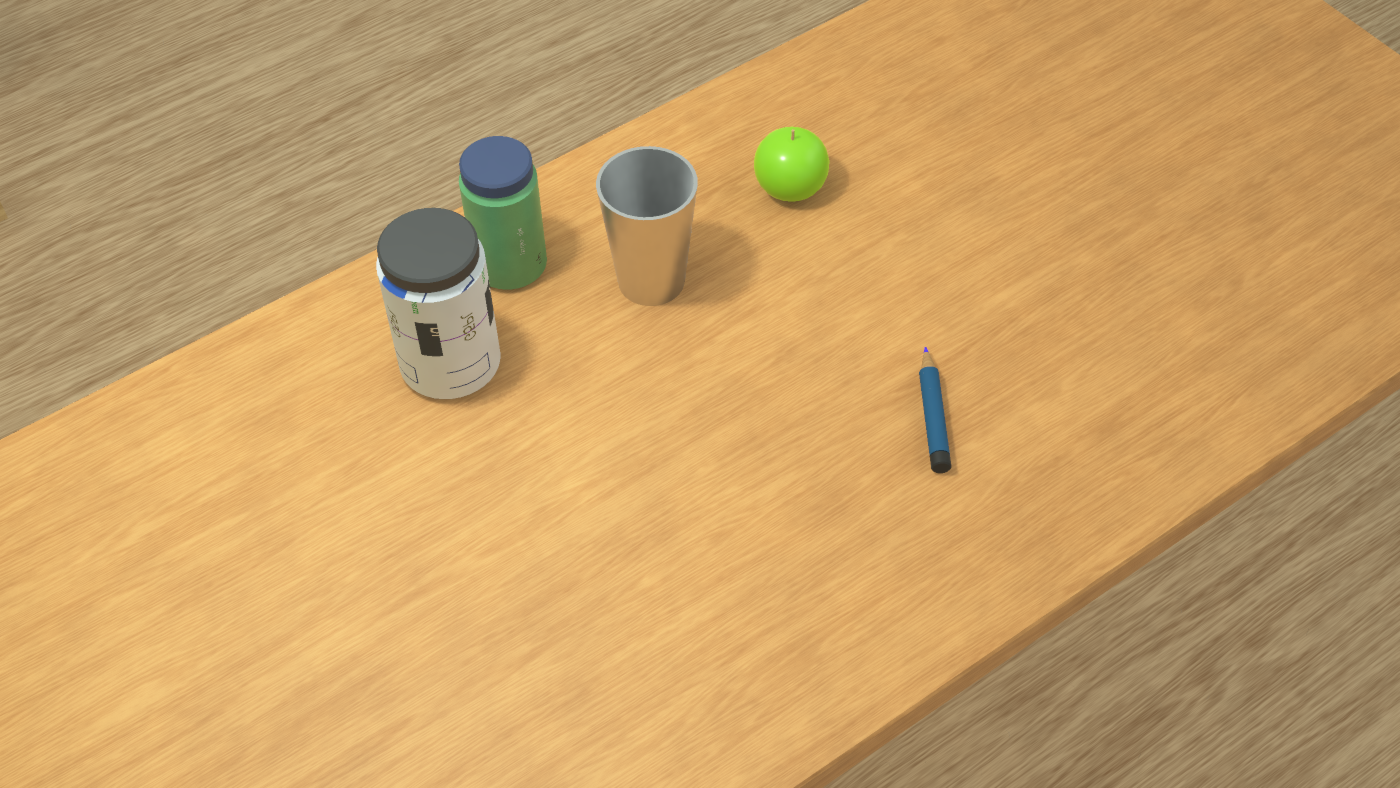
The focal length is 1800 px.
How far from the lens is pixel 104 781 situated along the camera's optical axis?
120.3 cm

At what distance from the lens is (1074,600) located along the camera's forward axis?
1.285 m

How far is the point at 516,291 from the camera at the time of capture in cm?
145.9

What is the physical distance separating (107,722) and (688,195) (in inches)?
22.62

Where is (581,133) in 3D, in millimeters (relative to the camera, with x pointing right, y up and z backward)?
(-166, 364, -2514)

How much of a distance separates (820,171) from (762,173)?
0.048 meters

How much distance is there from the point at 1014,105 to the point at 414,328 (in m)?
0.590

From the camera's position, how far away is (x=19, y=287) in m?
2.352

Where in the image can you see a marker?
(934, 415)

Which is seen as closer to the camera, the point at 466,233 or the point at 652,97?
the point at 466,233

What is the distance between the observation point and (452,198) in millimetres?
2441

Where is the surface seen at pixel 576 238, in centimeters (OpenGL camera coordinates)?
(-10.3, 12.9, -149.3)

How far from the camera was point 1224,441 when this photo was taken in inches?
53.64

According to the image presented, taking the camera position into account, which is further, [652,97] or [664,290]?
[652,97]

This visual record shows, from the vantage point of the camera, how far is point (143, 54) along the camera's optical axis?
2620 millimetres

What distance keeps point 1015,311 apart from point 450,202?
1174mm

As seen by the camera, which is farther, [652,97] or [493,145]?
[652,97]

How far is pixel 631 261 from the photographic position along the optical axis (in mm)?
1400
